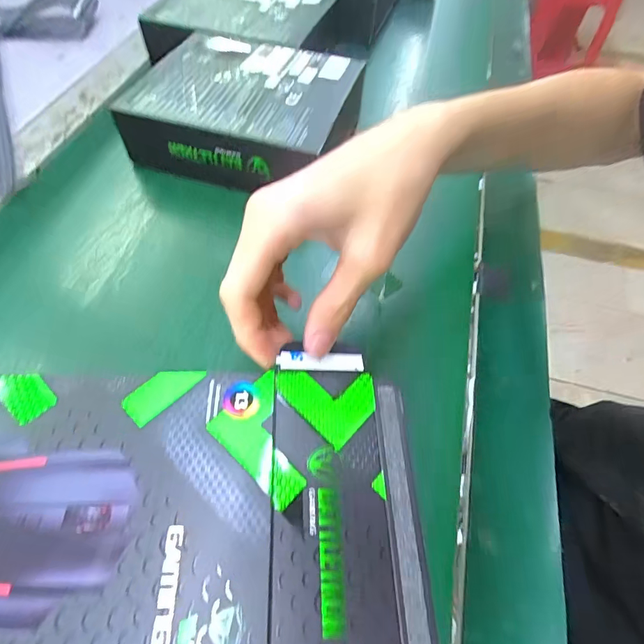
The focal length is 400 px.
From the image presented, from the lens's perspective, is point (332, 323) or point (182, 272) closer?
point (332, 323)

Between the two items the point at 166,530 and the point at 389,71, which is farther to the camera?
the point at 389,71

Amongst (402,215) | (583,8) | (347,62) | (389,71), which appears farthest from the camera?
(583,8)

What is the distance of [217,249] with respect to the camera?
0.32 meters

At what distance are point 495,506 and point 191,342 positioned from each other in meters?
0.22

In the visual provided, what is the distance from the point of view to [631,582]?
29.0 cm

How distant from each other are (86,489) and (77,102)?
428 mm

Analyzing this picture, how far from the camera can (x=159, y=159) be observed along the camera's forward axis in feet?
1.15

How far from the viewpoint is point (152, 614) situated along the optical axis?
150 millimetres

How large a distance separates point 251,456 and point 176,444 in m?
0.04

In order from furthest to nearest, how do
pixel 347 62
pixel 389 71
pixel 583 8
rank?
pixel 583 8 → pixel 389 71 → pixel 347 62

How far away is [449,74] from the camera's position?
39.45 inches

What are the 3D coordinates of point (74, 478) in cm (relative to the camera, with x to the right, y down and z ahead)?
(-10.8, 6.9, 17.4)

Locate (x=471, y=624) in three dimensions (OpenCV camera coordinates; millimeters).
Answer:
(74, 149, 195)

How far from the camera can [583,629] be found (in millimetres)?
289

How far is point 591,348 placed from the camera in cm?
118.7

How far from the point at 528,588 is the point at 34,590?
22.3 cm

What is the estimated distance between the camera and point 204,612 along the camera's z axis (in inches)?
5.99

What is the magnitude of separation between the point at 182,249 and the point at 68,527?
0.700 ft

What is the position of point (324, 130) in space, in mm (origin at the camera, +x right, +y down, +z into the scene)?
(3, -212, 441)

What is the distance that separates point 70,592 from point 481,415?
229 mm

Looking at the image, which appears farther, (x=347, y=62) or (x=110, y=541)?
(x=347, y=62)

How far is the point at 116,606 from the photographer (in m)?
0.15
